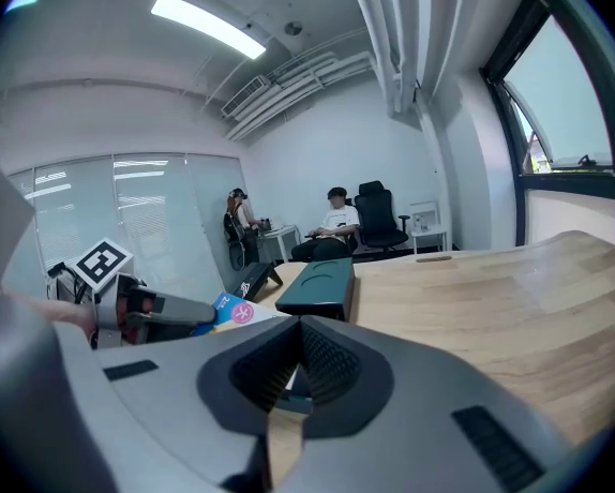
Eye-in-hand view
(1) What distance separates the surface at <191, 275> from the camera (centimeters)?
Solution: 212.7 cm.
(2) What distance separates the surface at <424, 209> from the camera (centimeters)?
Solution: 186.9 cm.
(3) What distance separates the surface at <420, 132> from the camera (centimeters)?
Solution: 162.9 cm.
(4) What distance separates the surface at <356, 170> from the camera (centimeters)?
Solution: 220.5 cm.
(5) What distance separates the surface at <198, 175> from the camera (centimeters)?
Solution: 225.5 cm.
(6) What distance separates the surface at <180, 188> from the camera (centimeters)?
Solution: 200.8 cm.
